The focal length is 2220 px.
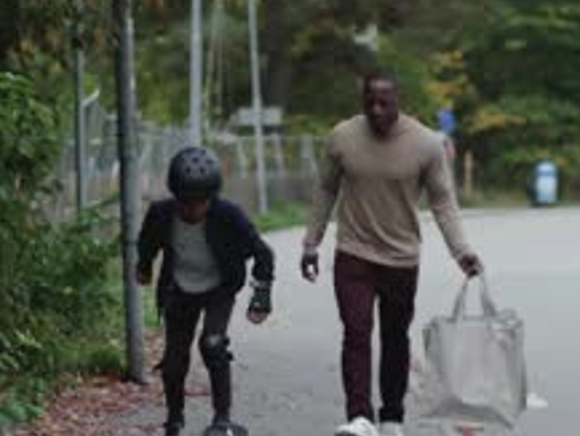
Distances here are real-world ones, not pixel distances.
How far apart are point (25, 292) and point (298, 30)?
4802 centimetres

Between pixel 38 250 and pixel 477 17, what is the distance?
49.1m

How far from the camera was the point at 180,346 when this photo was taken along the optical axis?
11012 mm

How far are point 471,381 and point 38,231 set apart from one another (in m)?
3.16

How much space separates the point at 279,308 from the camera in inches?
954

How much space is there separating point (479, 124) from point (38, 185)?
2591 inches

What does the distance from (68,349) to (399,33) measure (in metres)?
46.6

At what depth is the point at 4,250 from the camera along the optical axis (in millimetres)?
12564

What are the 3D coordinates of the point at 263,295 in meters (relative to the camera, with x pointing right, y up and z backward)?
(-0.13, -0.38, -10.83)

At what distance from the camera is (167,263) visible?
431 inches

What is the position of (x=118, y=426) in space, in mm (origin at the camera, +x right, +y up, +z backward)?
(-974, -1188, -12676)

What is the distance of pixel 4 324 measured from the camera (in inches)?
511

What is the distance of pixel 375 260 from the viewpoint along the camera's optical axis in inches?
455

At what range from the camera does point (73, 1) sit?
508 inches

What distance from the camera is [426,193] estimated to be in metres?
11.9

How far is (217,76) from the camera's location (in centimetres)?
5978

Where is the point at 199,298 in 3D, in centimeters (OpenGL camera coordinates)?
(-44, -39, -1086)
